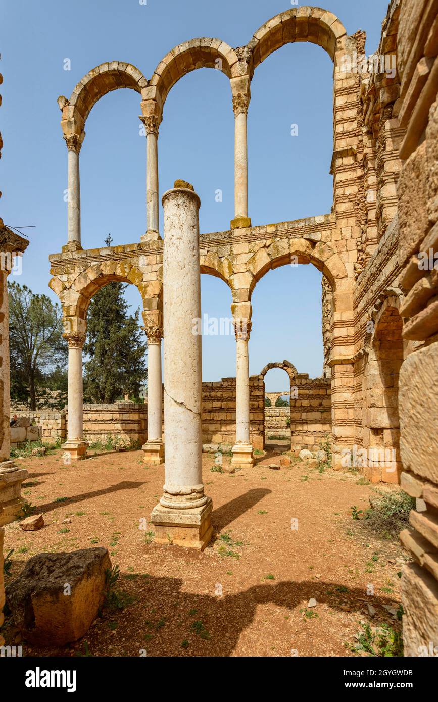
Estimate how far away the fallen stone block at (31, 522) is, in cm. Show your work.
Endpoints: (20, 527), (44, 520)
Physical size ≈ 38.8 cm
Size in pixels = sqrt((44 - 20)^2 + (527 - 520)^2) = 25 px
Focal length ≈ 330 px
Distance = focal length * physical size / size in pixels = 330 * 38.8 / 25 = 512.2 cm
